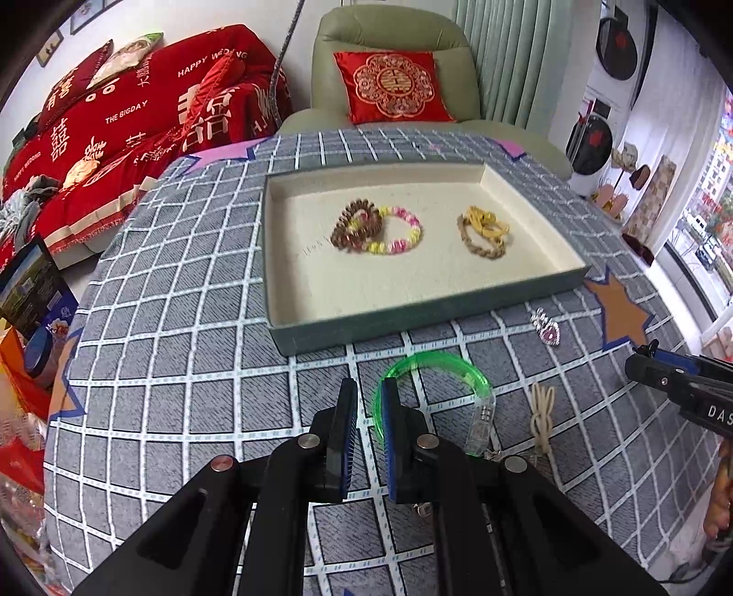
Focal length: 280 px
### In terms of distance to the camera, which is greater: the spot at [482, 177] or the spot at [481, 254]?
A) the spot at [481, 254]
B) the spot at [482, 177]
B

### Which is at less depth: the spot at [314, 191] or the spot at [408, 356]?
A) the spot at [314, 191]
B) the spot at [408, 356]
B

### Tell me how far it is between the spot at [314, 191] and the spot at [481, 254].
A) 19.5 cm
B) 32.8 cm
A

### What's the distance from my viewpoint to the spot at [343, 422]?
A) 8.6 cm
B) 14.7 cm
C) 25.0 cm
A

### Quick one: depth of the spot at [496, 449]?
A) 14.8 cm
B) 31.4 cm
A

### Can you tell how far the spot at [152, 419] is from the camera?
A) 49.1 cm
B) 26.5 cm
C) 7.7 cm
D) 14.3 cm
D

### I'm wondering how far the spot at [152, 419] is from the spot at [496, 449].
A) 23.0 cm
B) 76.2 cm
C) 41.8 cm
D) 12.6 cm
A

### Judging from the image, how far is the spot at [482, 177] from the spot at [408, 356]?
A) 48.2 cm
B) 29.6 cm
B

